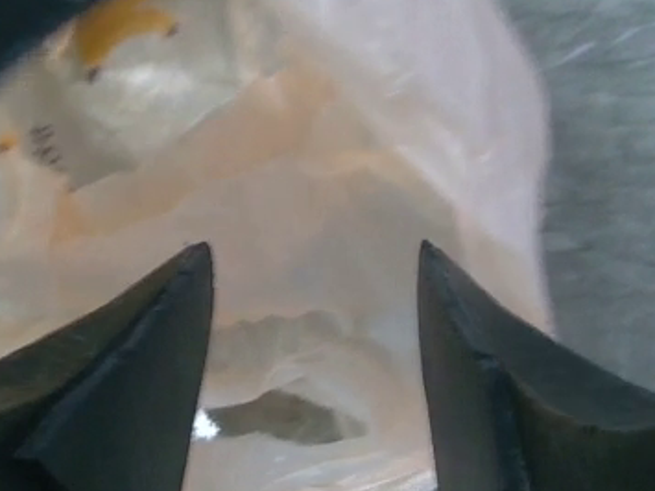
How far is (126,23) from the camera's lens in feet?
1.034

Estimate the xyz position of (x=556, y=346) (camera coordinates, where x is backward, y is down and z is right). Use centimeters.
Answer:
(-9.5, 1.3, 3.0)

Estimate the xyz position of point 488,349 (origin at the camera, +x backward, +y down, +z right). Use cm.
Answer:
(-9.3, 1.3, 2.0)

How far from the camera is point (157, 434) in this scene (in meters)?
0.109

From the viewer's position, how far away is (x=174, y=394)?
0.119 metres

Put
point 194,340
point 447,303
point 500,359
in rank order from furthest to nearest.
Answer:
point 194,340, point 447,303, point 500,359

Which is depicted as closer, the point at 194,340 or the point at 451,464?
the point at 451,464

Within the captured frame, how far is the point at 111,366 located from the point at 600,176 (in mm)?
216

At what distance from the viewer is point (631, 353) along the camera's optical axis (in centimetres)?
25.2

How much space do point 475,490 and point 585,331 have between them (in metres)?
0.185

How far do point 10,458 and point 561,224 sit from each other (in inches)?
9.07

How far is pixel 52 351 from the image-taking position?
0.093 m

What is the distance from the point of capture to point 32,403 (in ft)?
0.244

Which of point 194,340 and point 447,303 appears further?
point 194,340

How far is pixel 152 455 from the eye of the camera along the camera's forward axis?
106 mm

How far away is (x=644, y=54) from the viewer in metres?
0.259

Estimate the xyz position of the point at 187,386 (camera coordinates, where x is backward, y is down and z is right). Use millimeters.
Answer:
(-129, 24, -24)

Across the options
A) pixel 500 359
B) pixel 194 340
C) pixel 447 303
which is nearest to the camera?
pixel 500 359

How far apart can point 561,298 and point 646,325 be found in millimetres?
29

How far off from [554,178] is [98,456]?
0.217 metres

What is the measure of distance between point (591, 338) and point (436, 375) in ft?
0.512

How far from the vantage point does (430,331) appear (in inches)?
5.04
